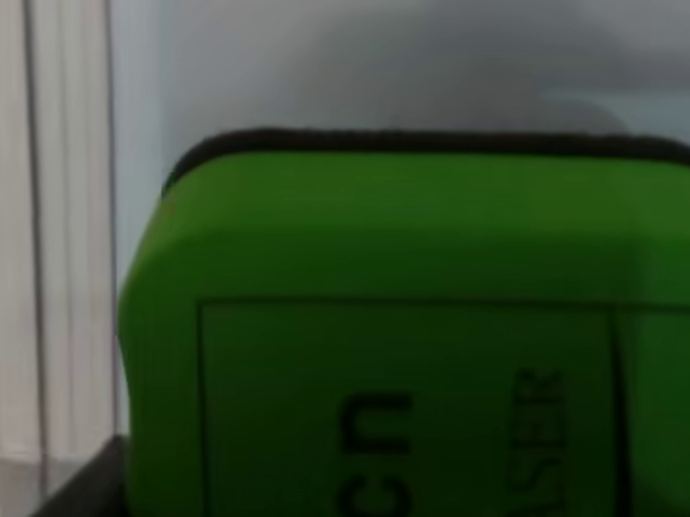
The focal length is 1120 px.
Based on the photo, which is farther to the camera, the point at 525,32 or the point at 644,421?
the point at 525,32

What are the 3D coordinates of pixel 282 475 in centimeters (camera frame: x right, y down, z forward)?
(-0.5, 1.8, 9.5)

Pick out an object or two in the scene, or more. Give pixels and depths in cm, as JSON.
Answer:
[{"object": "eraser", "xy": [449, 373], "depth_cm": 9.1}]

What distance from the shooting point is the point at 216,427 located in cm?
9.3

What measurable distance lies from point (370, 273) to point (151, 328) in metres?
0.018

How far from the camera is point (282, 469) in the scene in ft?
0.311

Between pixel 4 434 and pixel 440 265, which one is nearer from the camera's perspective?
pixel 440 265

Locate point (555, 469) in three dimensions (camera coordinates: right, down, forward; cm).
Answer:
(1.7, 1.7, 9.4)

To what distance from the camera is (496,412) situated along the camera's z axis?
9.2cm

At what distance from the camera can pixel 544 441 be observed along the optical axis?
0.305 feet

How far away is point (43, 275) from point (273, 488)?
9.6 cm

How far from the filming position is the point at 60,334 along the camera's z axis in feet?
0.603

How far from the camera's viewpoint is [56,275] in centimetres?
18.0

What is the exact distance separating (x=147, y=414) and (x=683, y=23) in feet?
0.324

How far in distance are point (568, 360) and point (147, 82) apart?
0.092 meters

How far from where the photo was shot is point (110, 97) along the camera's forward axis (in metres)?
0.164

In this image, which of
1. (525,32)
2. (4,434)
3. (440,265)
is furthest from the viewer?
(4,434)

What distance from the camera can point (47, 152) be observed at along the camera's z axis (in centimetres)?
17.2
